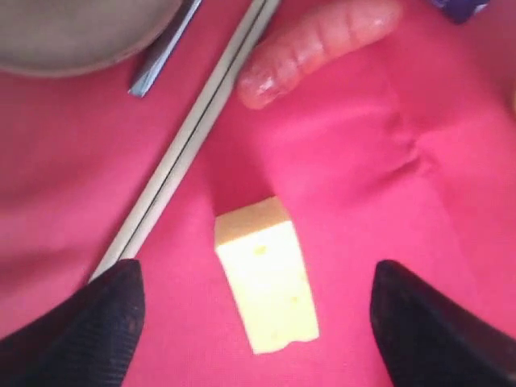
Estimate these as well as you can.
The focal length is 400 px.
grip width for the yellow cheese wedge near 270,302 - 32 millimeters
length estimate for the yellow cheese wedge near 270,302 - 65 millimeters
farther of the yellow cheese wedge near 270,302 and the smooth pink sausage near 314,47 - The smooth pink sausage
